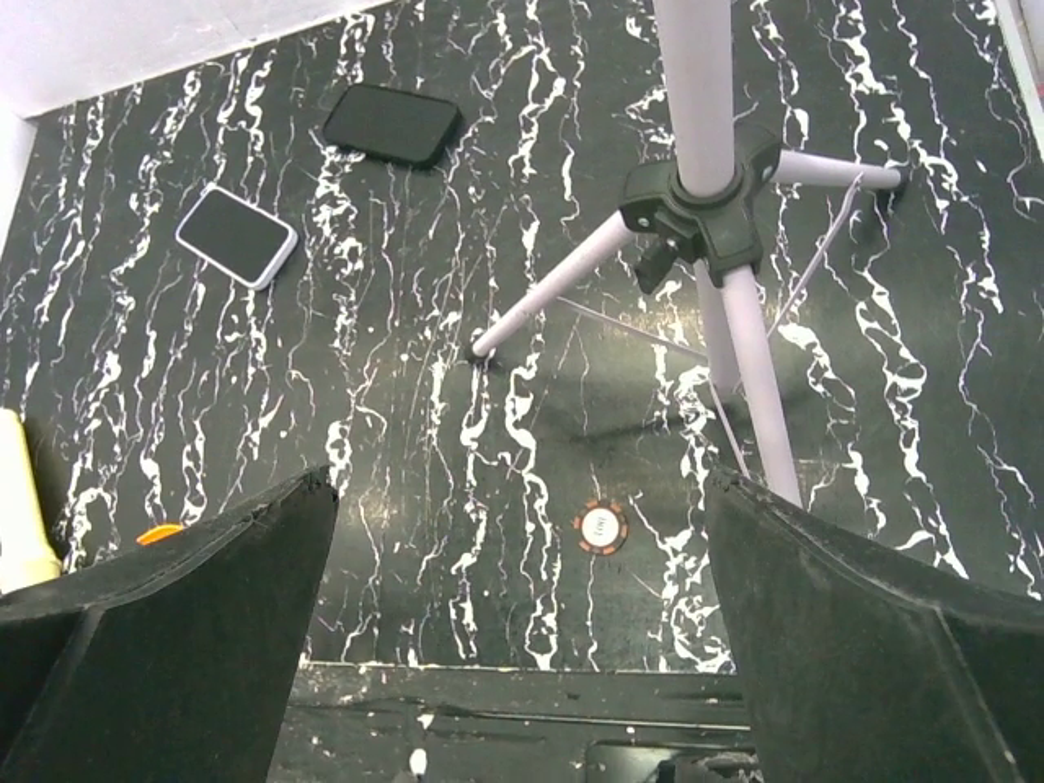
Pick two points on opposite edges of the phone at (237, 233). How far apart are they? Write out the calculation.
Actual span ≈ 7.6 cm
Edge pixels: (216, 266), (255, 207)
Span in pixels = √((255 − 216)² + (266 − 207)²) = 71 px
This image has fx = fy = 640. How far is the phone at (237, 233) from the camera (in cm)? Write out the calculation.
Depth = focal length × actual span / span in pixels = 640 × 7.6 / 71 = 68.5 cm
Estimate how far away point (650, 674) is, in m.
0.433
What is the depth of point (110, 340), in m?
0.701
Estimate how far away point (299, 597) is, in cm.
12.7
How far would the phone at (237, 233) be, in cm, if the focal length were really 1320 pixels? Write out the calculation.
Depth = focal length × actual span / span in pixels = 1320 × 7.6 / 71 = 141.3 cm
